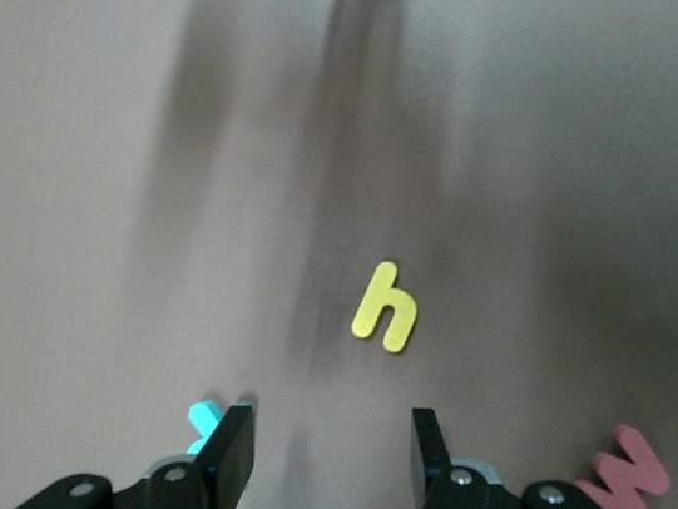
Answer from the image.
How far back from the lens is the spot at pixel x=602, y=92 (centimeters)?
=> 21.2 cm
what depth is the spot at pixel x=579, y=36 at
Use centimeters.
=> 21.9 cm
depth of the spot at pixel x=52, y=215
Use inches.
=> 9.4 in
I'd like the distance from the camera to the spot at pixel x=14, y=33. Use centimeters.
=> 26.4 cm
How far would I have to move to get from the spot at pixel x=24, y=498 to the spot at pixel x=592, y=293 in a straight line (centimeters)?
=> 25.9 cm
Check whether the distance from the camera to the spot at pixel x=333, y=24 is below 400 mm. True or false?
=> True
